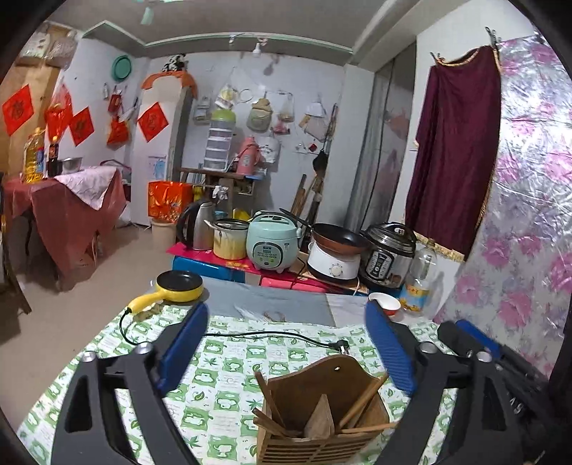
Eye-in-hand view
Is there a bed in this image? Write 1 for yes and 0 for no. 0
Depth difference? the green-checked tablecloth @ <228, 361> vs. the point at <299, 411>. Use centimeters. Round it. 17 centimetres.
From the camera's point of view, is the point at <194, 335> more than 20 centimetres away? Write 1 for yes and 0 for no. 0
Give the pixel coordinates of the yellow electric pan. <177, 284>
